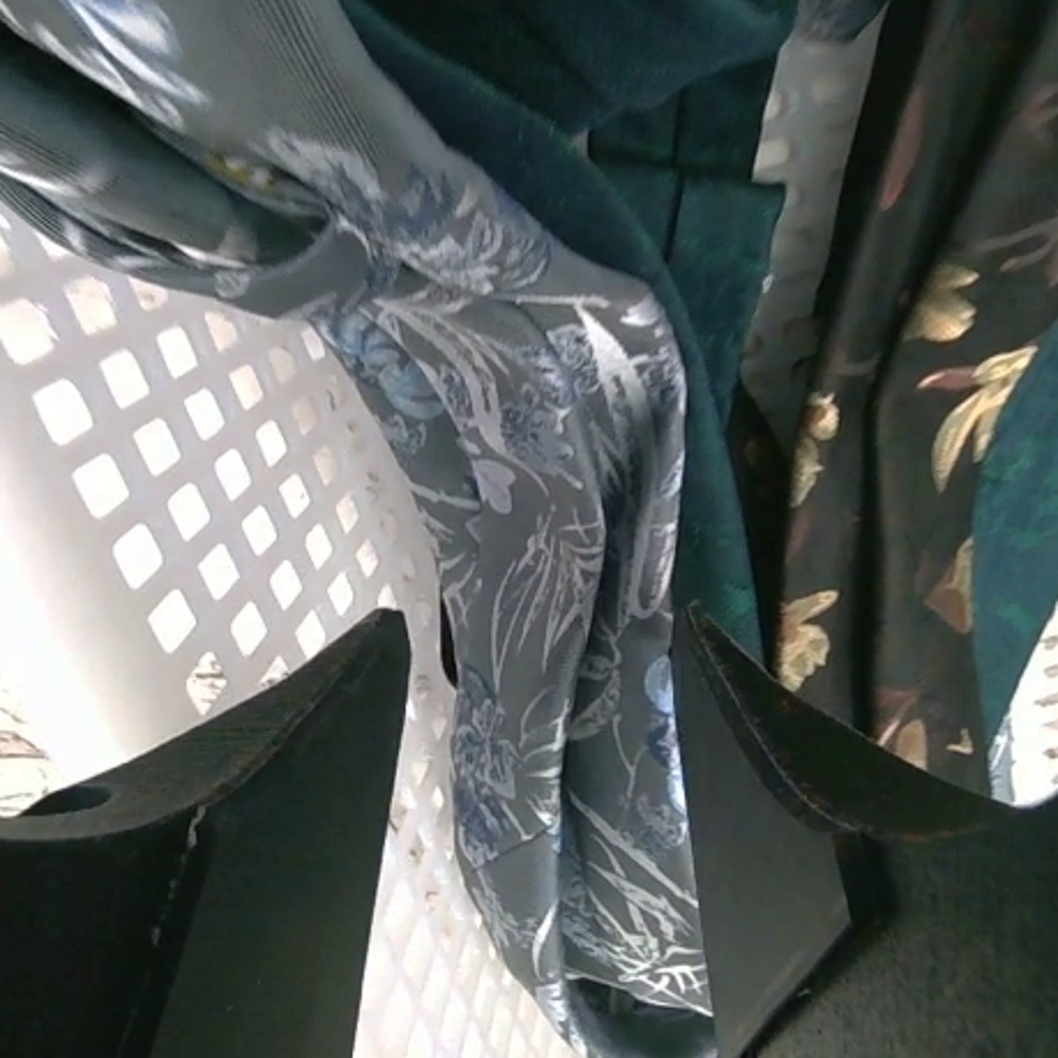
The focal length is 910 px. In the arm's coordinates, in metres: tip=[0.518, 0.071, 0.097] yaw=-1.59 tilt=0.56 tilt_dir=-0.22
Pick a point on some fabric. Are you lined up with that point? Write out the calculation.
Fabric: at (1052, 91)
Spot straight below the gripper: (540, 629)
Offset right in the picture ~ 0.077 m
Offset up in the picture ~ 0.083 m
Picture right, in the arm's axes = (cos(yaw), sin(yaw)) = (cos(-1.59), sin(-1.59)) = (-0.019, -1.000)
Picture up, in the arm's axes = (-sin(yaw), cos(yaw)) = (1.000, -0.019)
Move = offset right * picture right + offset up * picture up = 0.077 * (-0.019, -1.000) + 0.083 * (1.000, -0.019) = (0.082, -0.079) m
Target = tip + move = (0.518, 0.071) + (0.082, -0.079) = (0.600, -0.008) m
Distance to move = sqrt(0.082**2 + (-0.079)**2) = 0.114 m
Lined up (within 0.02 m)? 0.114 >= 0.02, so no
